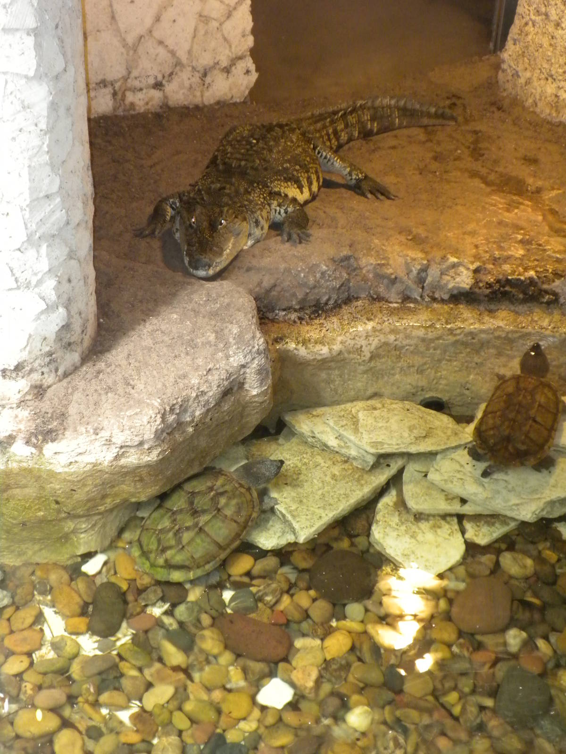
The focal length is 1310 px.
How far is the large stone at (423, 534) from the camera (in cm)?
225.0
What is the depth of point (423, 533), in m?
2.228
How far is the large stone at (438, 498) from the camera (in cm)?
229.0
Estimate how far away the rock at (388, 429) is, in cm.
233.6
